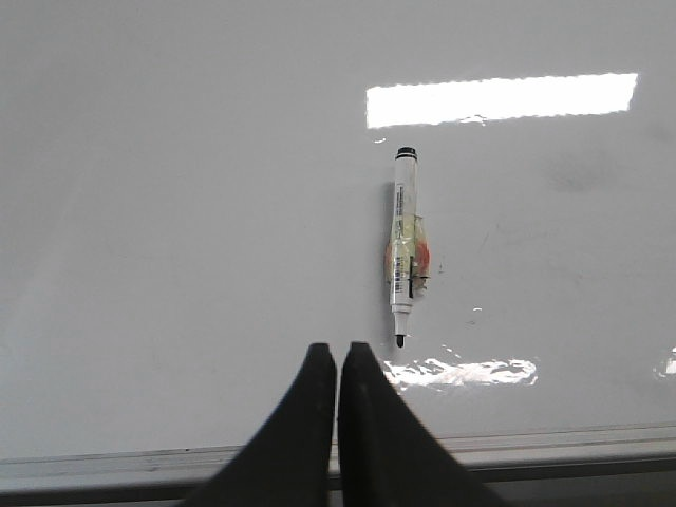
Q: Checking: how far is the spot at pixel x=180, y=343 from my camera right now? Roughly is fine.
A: 34 centimeters
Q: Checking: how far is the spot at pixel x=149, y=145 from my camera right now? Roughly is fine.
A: 39 centimeters
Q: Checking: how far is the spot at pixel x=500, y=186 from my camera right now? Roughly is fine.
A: 38 centimeters
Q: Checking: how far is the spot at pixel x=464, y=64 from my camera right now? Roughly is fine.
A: 42 centimeters
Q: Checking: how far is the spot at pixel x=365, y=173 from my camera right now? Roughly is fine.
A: 38 centimeters
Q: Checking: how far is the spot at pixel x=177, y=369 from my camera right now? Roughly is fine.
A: 33 centimeters
